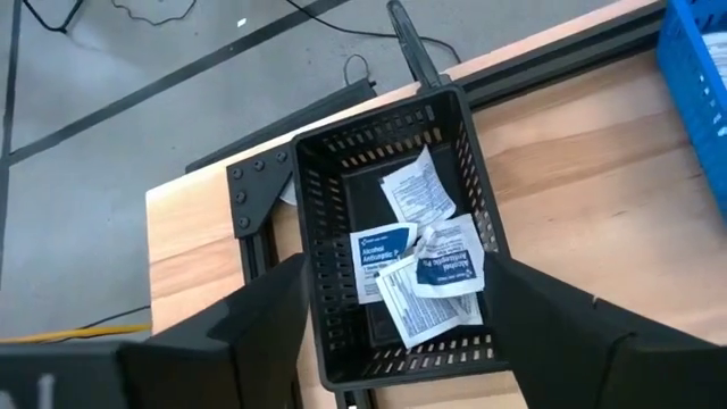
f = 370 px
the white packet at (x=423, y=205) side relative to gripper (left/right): Right
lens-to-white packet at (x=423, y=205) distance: 24.9cm
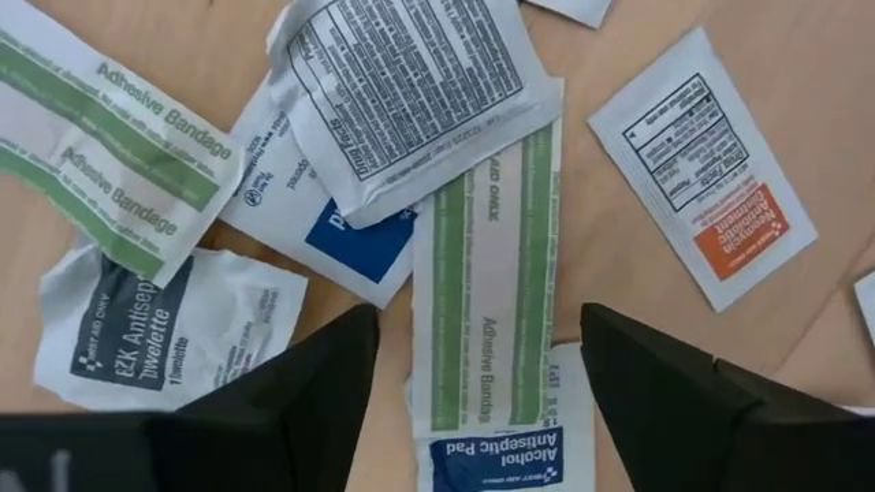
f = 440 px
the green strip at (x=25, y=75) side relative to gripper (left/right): Left
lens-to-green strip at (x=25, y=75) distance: 8.8cm
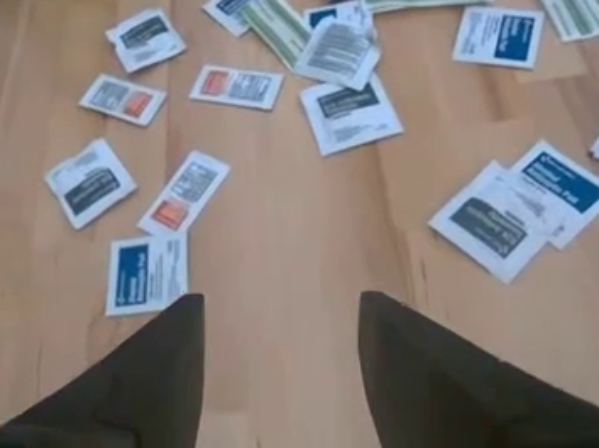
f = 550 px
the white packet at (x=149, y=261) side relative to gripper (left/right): Left
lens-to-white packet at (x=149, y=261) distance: 33.5cm
